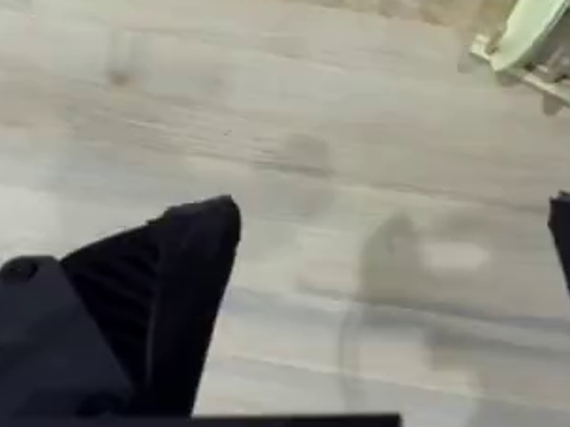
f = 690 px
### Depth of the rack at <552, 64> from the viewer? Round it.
0.51 m

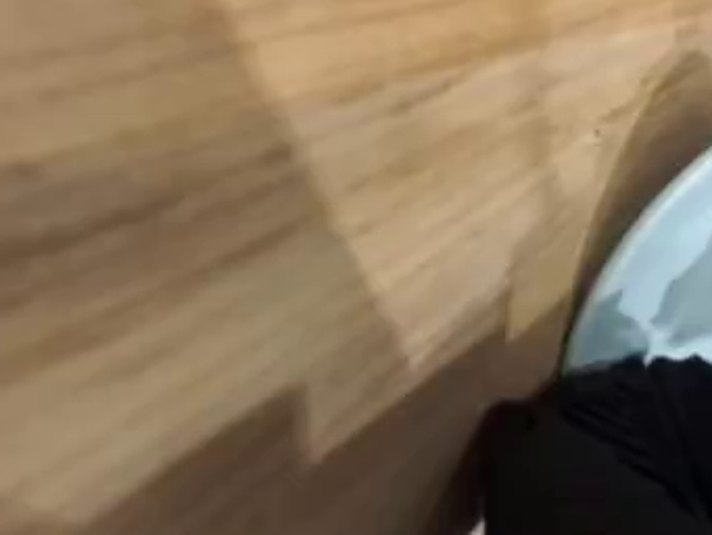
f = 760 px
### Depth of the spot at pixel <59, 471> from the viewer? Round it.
0.07 m

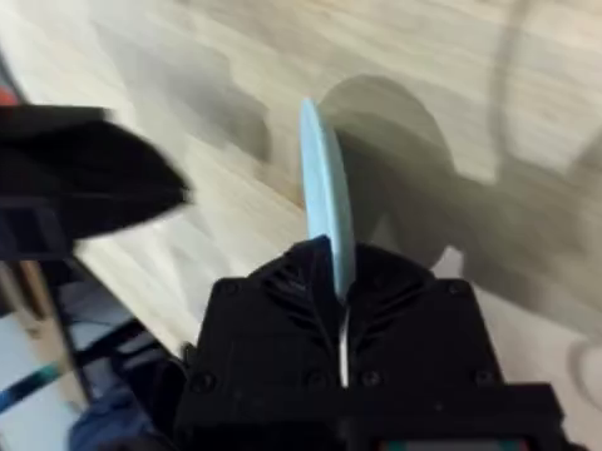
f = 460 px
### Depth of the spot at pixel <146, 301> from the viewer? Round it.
0.59 m

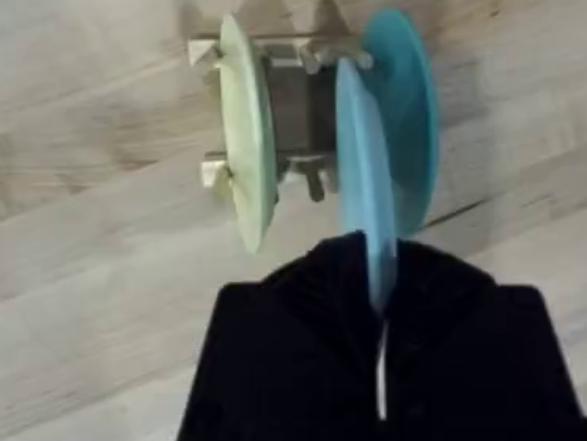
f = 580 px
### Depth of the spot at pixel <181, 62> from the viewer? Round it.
0.34 m

